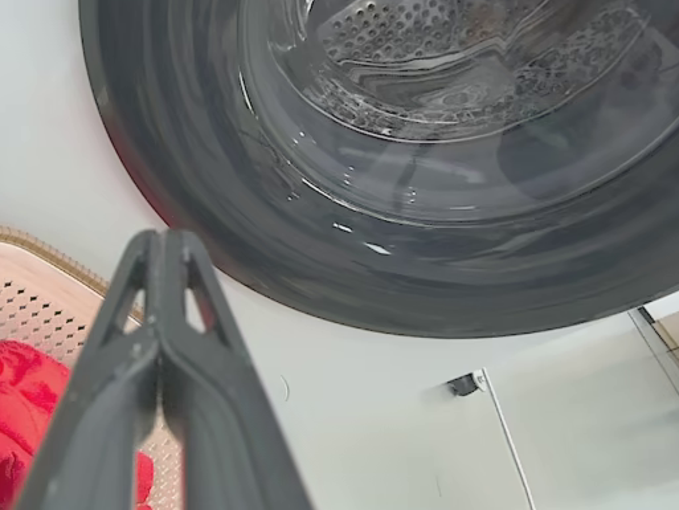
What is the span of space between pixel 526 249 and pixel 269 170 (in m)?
0.206

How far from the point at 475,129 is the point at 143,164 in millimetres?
250

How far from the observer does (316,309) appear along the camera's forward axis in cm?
55.6

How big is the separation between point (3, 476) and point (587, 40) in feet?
1.581

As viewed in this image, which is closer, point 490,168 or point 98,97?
point 98,97

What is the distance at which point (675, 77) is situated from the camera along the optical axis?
1.535 ft

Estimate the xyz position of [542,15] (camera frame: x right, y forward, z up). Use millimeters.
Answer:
(129, 467, 157)

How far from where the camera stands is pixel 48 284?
0.478 m

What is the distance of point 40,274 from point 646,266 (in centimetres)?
44.6

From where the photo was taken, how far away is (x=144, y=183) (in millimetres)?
461

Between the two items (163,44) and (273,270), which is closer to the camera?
(163,44)

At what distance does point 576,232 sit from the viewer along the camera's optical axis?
53.8cm

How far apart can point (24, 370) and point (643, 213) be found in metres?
0.471

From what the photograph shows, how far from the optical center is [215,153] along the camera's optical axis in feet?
1.513

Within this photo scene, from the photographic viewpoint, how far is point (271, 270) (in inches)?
20.74

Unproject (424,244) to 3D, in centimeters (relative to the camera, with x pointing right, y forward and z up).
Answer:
(6.4, 55.9, 0.9)

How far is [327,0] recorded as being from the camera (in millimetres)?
450

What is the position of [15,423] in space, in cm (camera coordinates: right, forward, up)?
(-23.4, 44.1, -12.7)

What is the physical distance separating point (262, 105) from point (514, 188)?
20.5 cm

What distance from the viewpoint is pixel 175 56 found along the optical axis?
41.1 centimetres
